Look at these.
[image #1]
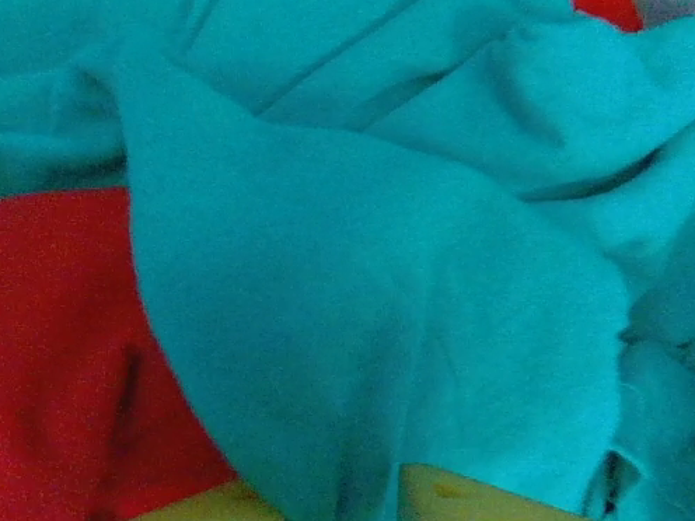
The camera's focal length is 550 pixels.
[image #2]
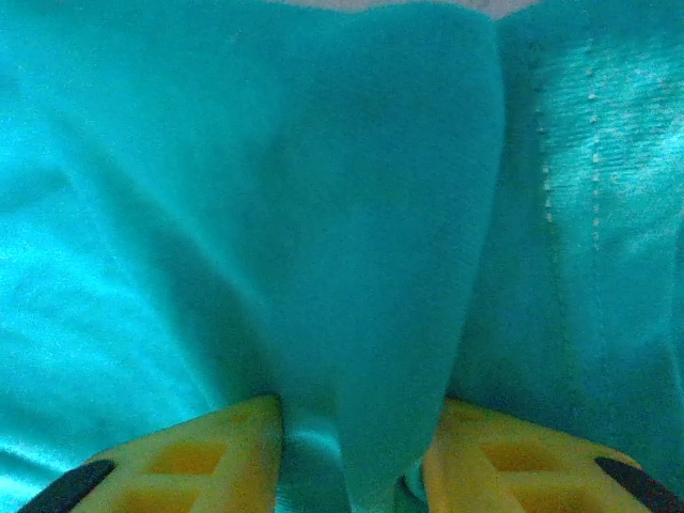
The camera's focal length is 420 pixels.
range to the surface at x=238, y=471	2.4 inches
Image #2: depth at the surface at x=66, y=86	3.3 inches
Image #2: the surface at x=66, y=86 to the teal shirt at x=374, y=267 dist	2.9 inches
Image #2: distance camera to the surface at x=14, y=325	4.2 inches
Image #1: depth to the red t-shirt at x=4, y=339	2.9 inches
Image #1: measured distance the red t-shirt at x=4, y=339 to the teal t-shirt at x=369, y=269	2.0 inches
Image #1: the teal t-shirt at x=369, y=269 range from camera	3.1 inches
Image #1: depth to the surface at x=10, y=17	5.2 inches
